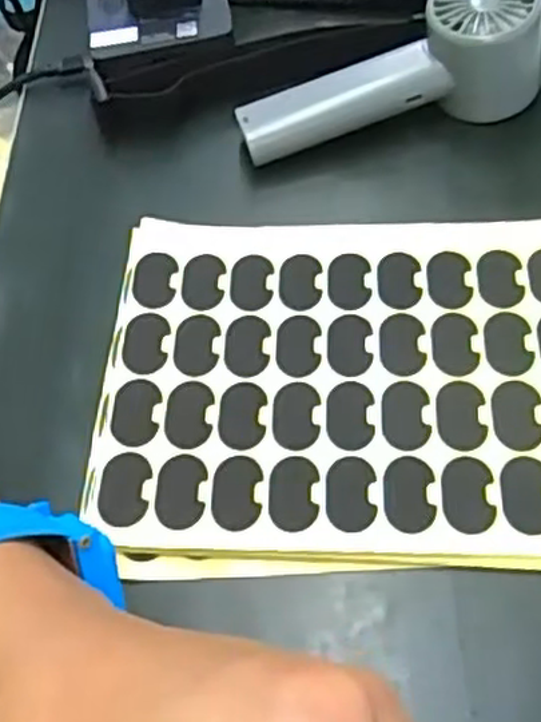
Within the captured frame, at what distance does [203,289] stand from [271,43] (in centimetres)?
15.2

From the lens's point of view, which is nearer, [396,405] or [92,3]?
[396,405]

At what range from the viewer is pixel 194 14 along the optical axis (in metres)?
0.445

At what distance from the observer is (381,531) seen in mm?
326

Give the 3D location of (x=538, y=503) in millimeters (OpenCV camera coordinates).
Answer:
(100, 52, 323)

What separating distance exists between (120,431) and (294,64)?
0.210 m

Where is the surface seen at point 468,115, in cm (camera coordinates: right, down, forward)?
(10.2, -12.7, 42.6)

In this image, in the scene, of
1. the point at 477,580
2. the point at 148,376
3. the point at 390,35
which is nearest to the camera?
the point at 477,580

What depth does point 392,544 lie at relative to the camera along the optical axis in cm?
32.3

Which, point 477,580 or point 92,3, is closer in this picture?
point 477,580

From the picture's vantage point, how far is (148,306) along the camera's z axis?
1.257ft

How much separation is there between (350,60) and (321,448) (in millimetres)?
203

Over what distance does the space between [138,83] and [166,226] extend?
90mm

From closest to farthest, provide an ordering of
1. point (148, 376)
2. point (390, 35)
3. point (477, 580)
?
1. point (477, 580)
2. point (148, 376)
3. point (390, 35)

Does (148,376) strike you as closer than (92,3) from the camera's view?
Yes

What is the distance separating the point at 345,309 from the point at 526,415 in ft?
0.289

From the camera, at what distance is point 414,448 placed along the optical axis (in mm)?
339

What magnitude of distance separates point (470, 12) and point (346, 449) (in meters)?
0.220

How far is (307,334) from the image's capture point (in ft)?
1.209

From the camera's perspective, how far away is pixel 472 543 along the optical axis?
0.320 metres

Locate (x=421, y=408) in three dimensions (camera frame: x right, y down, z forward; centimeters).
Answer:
(6.1, 1.8, 34.6)

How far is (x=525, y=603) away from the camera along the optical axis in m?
0.318

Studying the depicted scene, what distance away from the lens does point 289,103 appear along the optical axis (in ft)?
1.369
